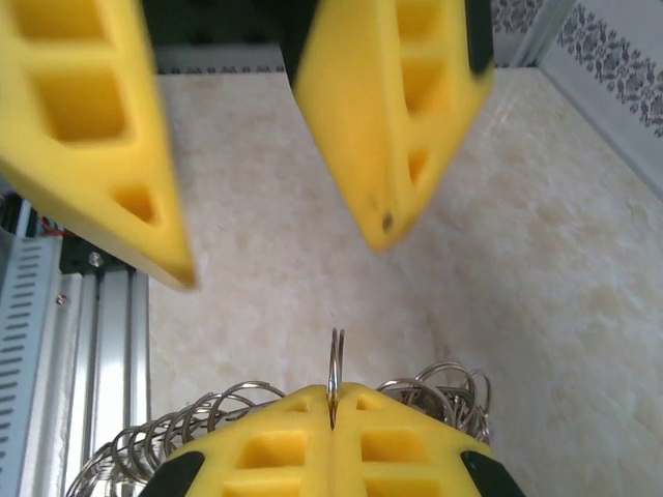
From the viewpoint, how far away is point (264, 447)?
0.072 m

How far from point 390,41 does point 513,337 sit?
419mm

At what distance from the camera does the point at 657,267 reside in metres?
0.512

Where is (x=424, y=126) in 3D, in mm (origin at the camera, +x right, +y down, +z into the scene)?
(17, -23, 74)

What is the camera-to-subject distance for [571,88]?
747 mm

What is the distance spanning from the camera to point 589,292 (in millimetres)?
474

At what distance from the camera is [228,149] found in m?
0.533

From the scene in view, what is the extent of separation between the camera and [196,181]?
1.616 feet

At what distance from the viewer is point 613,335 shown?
1.454 ft

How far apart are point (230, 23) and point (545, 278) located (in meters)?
0.471

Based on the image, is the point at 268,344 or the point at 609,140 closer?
the point at 268,344

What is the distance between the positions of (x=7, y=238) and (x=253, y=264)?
25.1 centimetres

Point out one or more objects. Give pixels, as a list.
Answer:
- keyring (336, 362)

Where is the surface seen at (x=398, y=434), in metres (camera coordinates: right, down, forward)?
(0.012, 0.032, 0.071)

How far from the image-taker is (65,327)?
369 mm

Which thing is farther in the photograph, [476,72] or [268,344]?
[268,344]

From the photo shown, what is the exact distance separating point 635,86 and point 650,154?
11.7 cm

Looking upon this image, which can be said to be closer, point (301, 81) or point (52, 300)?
point (301, 81)
